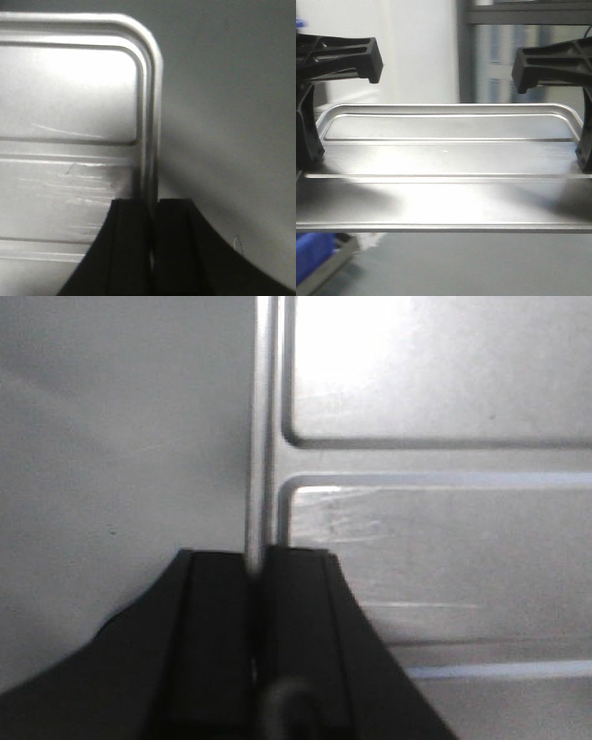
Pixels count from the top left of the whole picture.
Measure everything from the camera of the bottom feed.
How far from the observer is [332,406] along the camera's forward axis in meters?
0.128

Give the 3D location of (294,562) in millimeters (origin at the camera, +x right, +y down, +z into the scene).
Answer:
(0, 8, 110)

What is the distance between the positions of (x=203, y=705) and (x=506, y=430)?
0.088 meters

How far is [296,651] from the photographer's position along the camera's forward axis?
0.279 feet

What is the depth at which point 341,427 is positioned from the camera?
129 millimetres

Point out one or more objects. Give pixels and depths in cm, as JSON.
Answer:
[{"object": "tray", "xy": [456, 380], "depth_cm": 12.7}]

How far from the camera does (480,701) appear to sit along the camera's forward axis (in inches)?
5.85

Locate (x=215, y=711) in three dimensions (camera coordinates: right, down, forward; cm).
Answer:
(-1.0, 2.4, 7.8)

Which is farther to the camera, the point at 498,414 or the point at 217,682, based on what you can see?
the point at 498,414

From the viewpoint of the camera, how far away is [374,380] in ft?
0.416

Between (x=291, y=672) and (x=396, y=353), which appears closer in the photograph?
(x=291, y=672)

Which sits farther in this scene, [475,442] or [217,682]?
[475,442]

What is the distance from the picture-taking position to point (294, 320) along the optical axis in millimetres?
125

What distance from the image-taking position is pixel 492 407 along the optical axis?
130mm

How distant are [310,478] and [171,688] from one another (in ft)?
0.205

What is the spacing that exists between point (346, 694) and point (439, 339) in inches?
3.14

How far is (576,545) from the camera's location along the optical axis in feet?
0.457

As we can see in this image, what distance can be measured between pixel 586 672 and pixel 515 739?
0.023 metres
